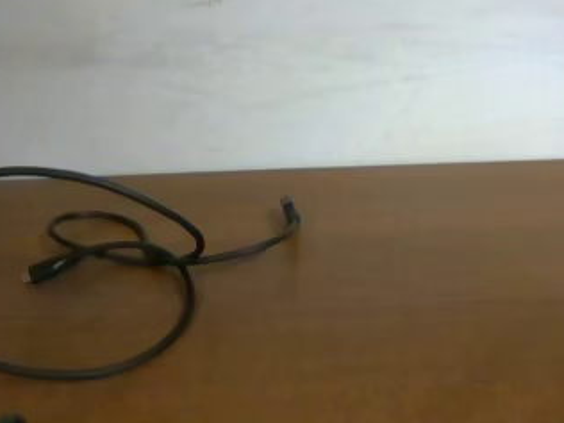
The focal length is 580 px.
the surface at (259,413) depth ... 12.8 inches.
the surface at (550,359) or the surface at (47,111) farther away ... The surface at (47,111).
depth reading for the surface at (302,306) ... 16.3 inches.
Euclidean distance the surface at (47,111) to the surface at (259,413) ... 16.6 inches.
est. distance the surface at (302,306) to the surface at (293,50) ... 11.2 inches.
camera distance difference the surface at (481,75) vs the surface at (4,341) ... 8.1 inches.
